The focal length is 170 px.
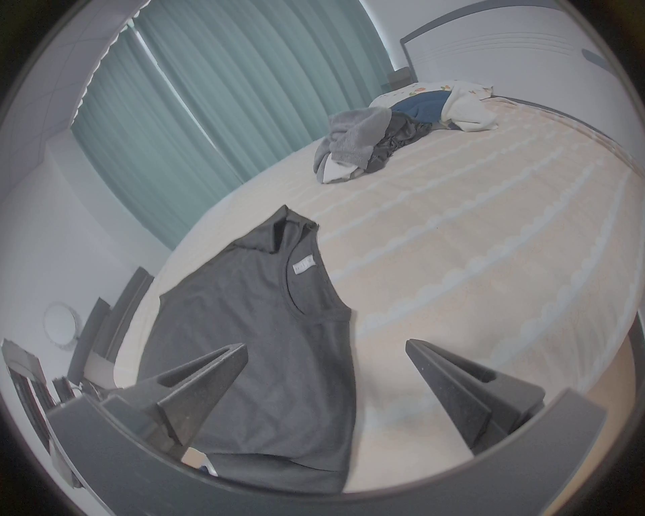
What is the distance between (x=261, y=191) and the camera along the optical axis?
72.1 centimetres

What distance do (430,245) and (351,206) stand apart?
159 millimetres

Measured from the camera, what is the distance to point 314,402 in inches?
4.83

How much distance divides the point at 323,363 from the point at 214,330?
0.208 meters

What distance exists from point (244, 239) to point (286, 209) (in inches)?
4.86

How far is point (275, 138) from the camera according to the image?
1.304 m

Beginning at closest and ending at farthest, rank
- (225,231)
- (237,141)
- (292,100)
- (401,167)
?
(401,167) < (225,231) < (292,100) < (237,141)

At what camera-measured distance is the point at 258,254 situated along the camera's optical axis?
33.1 cm

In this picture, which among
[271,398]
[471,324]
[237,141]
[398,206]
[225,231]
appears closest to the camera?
[471,324]

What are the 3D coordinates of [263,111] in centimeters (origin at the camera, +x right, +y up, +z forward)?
(-48.1, 120.8, 112.9)

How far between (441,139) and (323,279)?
442 mm

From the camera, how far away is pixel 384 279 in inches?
7.00

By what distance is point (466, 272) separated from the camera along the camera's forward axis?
0.134 m

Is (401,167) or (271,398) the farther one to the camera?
(401,167)

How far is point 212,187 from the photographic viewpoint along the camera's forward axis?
1.562m

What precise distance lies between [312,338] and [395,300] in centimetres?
9.1

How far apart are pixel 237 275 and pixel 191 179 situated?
6.130 feet

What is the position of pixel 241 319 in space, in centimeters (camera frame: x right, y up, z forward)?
(-12.0, -9.2, 23.7)

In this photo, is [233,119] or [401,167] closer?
[401,167]

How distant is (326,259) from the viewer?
239 mm

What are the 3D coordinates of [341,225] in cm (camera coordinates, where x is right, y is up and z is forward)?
(3.1, 5.2, 27.5)

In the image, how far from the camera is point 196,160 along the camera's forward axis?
4.398 feet

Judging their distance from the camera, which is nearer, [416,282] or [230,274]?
[416,282]
